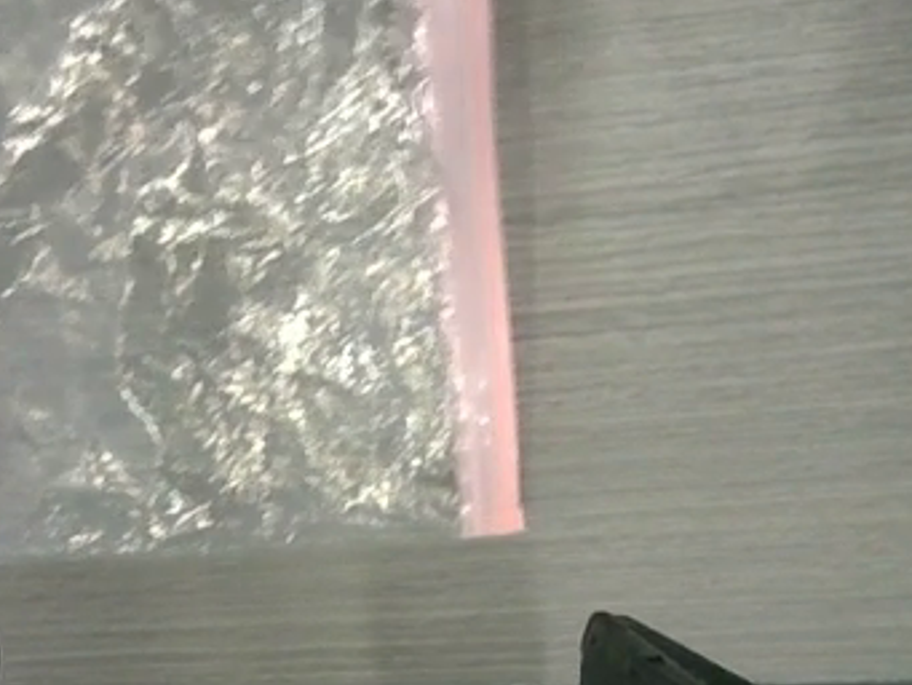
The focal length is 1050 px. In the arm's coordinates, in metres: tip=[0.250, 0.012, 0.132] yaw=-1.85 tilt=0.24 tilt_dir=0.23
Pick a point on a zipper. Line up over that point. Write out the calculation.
Zipper: at (453, 199)
Where the gripper would land: (349, 259)
Offset right in the picture: about 0.022 m
Offset up in the picture: about 0.017 m
Picture right, in the arm's axes = (cos(yaw), sin(yaw)) = (cos(-1.85), sin(-1.85)) = (-0.276, -0.961)
Picture up, in the arm's axes = (-sin(yaw), cos(yaw)) = (0.961, -0.276)
Move = offset right * picture right + offset up * picture up = 0.022 * (-0.276, -0.961) + 0.017 * (0.961, -0.276) = (0.010, -0.026) m
New position = tip + move = (0.250, 0.012) + (0.010, -0.026) = (0.260, -0.014) m
Length of the move = sqrt(0.010^2 + (-0.026)^2) = 0.028 m
Lined up before moving (within 0.02 m)? 0.028 >= 0.02, so no
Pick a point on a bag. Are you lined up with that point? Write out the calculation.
Bag: at (172, 252)
Where the gripper would land: (349, 259)
Offset right in the picture: about -0.042 m
Offset up in the picture: about -0.002 m
Picture right, in the arm's axes = (cos(yaw), sin(yaw)) = (cos(-1.85), sin(-1.85)) = (-0.276, -0.961)
Picture up, in the arm's axes = (-sin(yaw), cos(yaw)) = (0.961, -0.276)
Move = offset right * picture right + offset up * picture up = -0.042 * (-0.276, -0.961) + (-0.002) * (0.961, -0.276) = (0.010, 0.041) m
New position = tip + move = (0.250, 0.012) + (0.010, 0.041) = (0.260, 0.053) m
Length of the move = sqrt(0.010^2 + 0.041^2) = 0.042 m
Lined up (within 0.02 m)? 0.042 >= 0.02, so no
